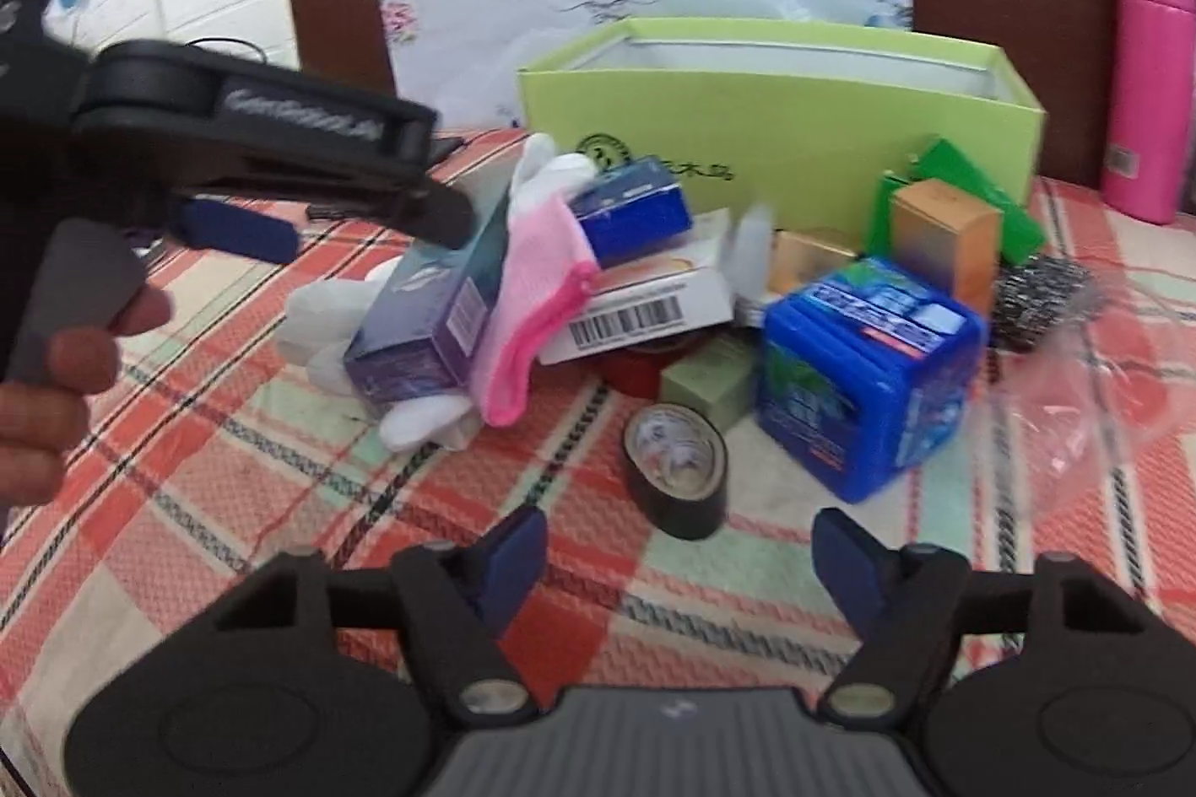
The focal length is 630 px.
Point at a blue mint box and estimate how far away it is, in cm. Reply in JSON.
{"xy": [870, 375], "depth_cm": 16.7}
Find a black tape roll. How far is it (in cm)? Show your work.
Location: (676, 472)
Edge pixels: (673, 403), (678, 539)
Apparent size = √((678 − 673)² + (539 − 403)²) = 136 px
Physical size ≈ 4.3 cm
Depth = focal length × physical size / apparent size = 630 × 4.3 / 136 = 19.9 cm
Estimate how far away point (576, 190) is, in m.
0.230
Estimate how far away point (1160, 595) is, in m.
0.150
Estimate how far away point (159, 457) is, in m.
0.211
